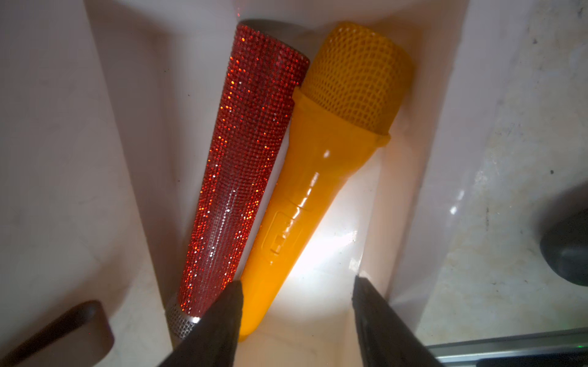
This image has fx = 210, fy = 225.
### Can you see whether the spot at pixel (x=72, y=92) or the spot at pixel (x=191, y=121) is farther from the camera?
the spot at pixel (x=191, y=121)

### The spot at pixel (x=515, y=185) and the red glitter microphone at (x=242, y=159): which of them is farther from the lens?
the spot at pixel (x=515, y=185)

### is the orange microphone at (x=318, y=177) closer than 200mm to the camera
yep

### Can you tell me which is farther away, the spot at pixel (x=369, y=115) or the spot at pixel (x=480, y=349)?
the spot at pixel (x=480, y=349)

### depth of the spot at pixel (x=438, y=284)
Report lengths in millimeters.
231mm

